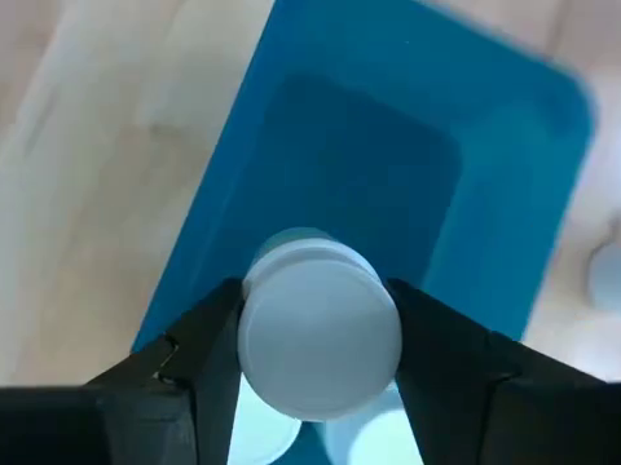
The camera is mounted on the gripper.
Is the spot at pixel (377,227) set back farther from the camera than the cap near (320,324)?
yes
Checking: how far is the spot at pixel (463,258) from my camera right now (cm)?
Close to 20.8 cm.
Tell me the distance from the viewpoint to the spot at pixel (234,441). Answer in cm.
The spot at pixel (234,441) sits about 12.2 cm away.
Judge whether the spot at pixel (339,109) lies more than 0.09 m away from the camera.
yes
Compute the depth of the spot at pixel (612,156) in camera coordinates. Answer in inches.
9.7 in.
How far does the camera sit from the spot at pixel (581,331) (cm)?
About 23.9 cm from the camera.
